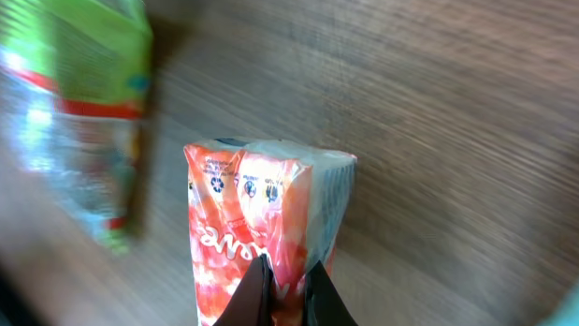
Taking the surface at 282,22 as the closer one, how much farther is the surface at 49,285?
15.4 centimetres
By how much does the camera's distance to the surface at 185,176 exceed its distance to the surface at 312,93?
4.5 centimetres
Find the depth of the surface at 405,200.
12.6 centimetres
